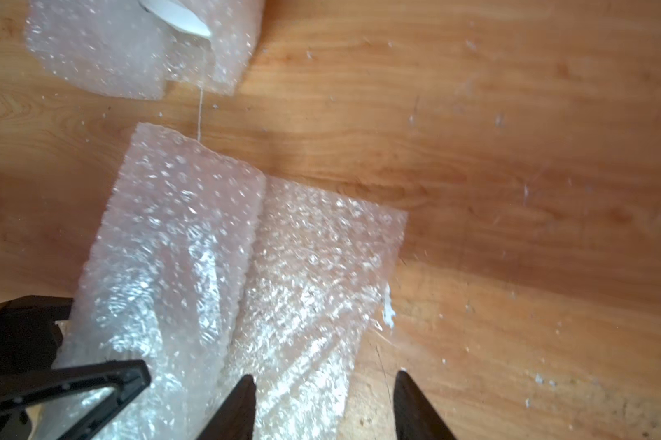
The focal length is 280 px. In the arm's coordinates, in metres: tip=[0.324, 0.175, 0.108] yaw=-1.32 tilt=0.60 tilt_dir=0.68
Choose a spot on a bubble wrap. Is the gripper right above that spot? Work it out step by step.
Bubble wrap: at (97, 40)
Where the gripper would land: (366, 323)
Offset right in the picture ≈ -0.175 m
Offset up in the picture ≈ 0.178 m
Picture right, in the arm's axes = (cos(yaw), sin(yaw)) = (cos(-1.32), sin(-1.32)) = (0.248, -0.969)
Picture up, in the arm's axes = (-sin(yaw), cos(yaw)) = (0.969, 0.248)
Move = offset right × picture right + offset up × picture up = -0.175 × (0.248, -0.969) + 0.178 × (0.969, 0.248) = (0.129, 0.214) m
Target = tip + move = (0.324, 0.175) + (0.129, 0.214) = (0.453, 0.389) m
Length of the move = √(0.129² + 0.214²) = 0.250 m
Lined up (within 0.02 m)? 0.250 ≥ 0.02, so no
